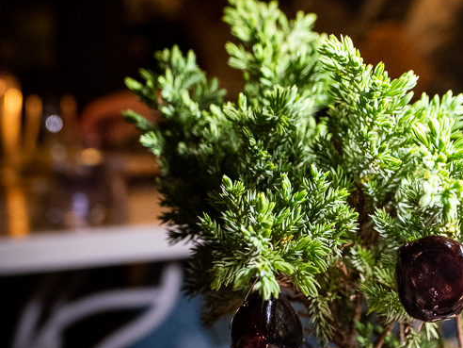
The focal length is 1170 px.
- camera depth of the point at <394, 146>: 41.5 centimeters
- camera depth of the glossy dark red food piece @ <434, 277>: 39.0 centimeters
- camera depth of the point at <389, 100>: 40.3 centimeters
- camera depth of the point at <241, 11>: 47.0 centimeters
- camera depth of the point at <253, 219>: 38.7 centimeters
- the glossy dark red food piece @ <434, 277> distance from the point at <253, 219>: 6.3 centimeters
